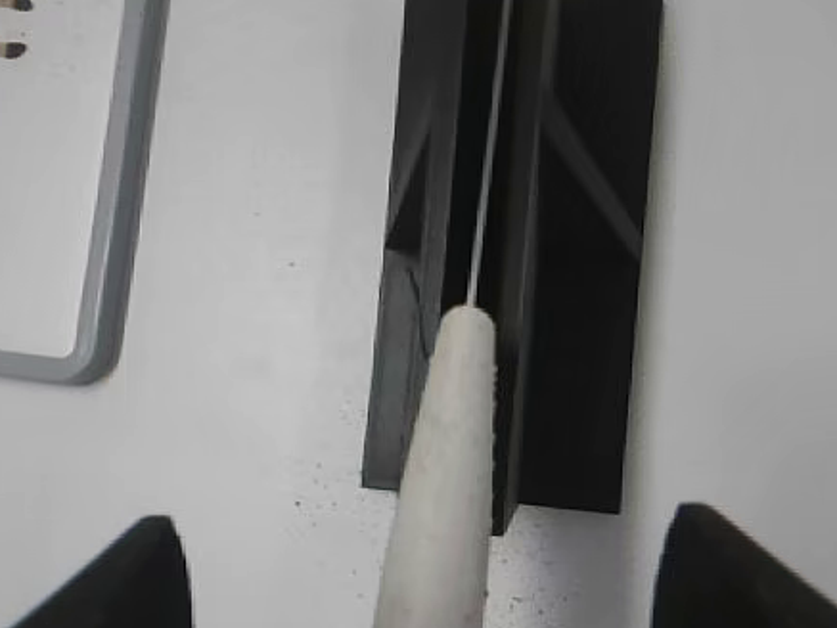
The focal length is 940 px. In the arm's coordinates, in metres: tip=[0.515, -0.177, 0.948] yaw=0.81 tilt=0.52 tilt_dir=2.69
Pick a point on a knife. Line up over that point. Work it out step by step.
Knife: pixel (428, 600)
Where the gripper would land: (447, 567)
Gap right in the image ≈ -0.004 m
Gap up in the image ≈ -0.005 m
Image right, in the arm's axes = (cos(yaw), sin(yaw)) = (cos(0.81), sin(0.81)) = (0.689, 0.724)
Image up, in the arm's axes = (-sin(yaw), cos(yaw)) = (-0.724, 0.689)
Move = gap right · image right + gap up · image up = -0.004 · (0.689, 0.724) + (-0.005) · (-0.724, 0.689) = (0.001, -0.006) m
Target = tip + move = (0.515, -0.177) + (0.001, -0.006) = (0.516, -0.183) m
Distance to move = √(0.001² + (-0.006)²) = 0.006 m
Lined up to begin with (within 0.02 m)? 0.006 < 0.02, so yes
